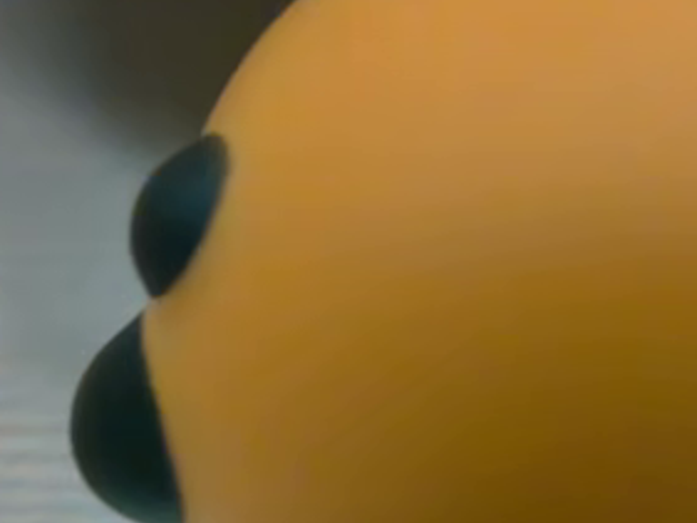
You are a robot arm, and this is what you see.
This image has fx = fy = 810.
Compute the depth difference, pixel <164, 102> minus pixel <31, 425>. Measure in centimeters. -2.7
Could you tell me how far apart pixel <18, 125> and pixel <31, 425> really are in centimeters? 5.4
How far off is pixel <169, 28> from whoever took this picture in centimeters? 11.5
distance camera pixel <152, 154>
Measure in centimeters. 12.3
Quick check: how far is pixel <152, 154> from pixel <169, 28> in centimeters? 1.8
